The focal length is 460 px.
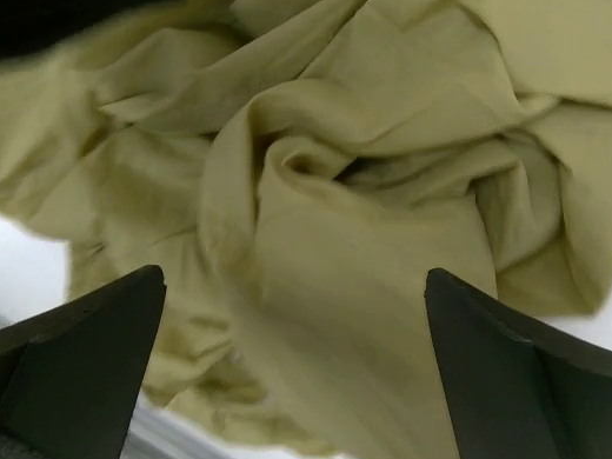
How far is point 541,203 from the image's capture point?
17.8 cm

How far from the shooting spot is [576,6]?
159 mm

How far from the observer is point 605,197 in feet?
0.551

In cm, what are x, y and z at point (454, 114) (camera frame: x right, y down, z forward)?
(5.3, -4.1, 16.2)

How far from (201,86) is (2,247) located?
196 millimetres

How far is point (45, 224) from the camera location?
0.224 metres

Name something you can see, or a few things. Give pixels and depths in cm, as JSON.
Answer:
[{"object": "grey rail", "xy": [159, 458], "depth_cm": 29.2}]

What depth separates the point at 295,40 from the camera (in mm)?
186

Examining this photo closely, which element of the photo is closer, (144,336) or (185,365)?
(144,336)

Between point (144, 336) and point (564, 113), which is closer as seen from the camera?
point (144, 336)

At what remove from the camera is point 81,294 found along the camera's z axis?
0.271 meters

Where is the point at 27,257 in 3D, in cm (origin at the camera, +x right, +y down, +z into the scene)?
(-17.5, 1.7, 29.0)

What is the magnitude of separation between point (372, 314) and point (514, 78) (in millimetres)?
102

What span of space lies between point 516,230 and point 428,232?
0.035 meters

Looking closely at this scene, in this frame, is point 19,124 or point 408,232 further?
point 19,124

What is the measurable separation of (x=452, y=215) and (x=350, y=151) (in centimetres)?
4.8

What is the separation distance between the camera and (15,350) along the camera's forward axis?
80 mm

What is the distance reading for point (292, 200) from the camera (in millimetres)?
172
